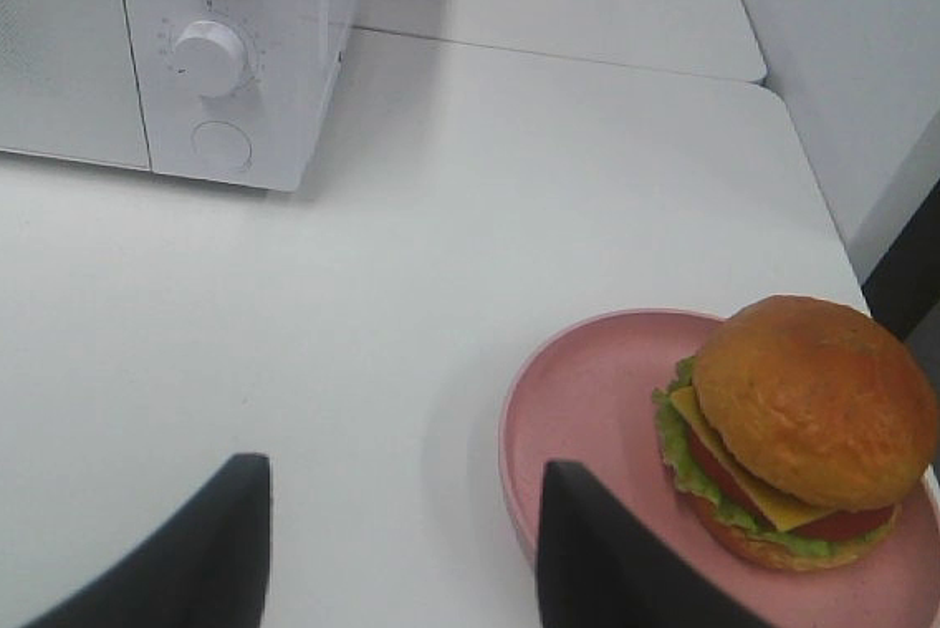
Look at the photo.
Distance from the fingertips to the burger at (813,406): 26.8 centimeters.
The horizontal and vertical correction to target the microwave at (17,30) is 20.5 centimeters to the left and 4.7 centimeters up.
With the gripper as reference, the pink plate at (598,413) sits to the right.
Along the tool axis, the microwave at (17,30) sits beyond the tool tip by 37.2 centimeters.
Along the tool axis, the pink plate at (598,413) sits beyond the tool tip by 26.8 centimeters.
